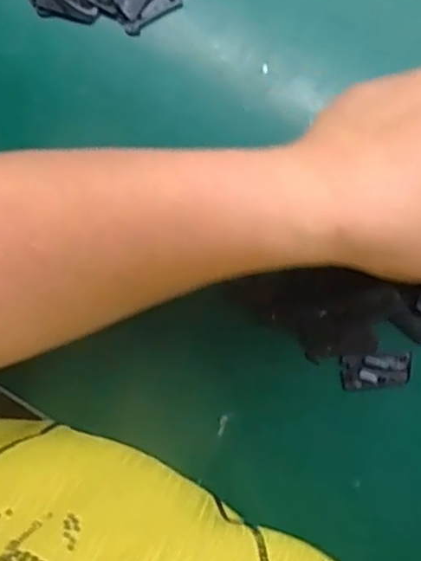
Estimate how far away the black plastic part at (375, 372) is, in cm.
32.8
